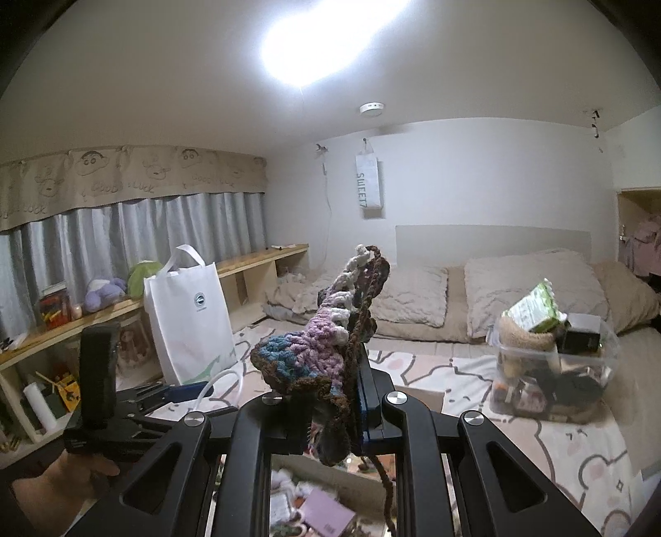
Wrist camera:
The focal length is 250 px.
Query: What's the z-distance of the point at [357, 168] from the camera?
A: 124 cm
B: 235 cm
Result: A: 124 cm
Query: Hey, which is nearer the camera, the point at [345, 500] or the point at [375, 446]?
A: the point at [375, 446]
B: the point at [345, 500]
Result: A: the point at [375, 446]
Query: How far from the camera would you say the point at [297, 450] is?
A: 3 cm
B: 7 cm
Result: B: 7 cm
